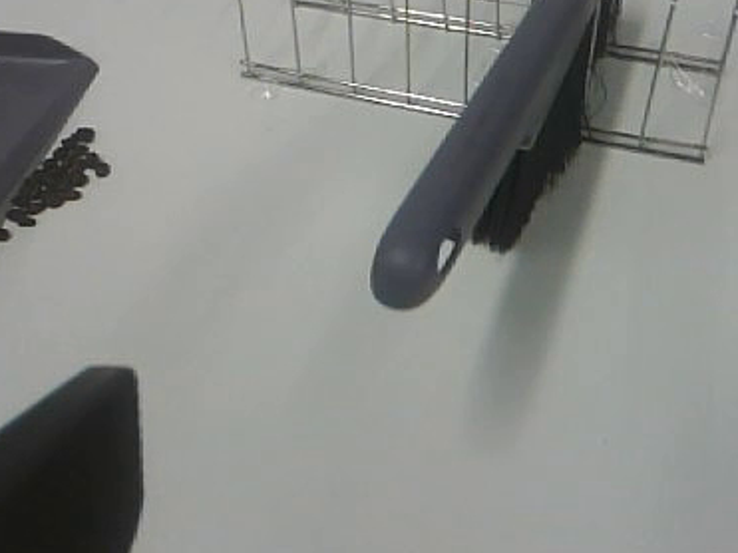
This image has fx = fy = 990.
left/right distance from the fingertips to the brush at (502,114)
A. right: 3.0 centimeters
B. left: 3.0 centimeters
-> A
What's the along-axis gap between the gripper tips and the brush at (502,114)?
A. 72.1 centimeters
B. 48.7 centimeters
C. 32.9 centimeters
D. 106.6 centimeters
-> C
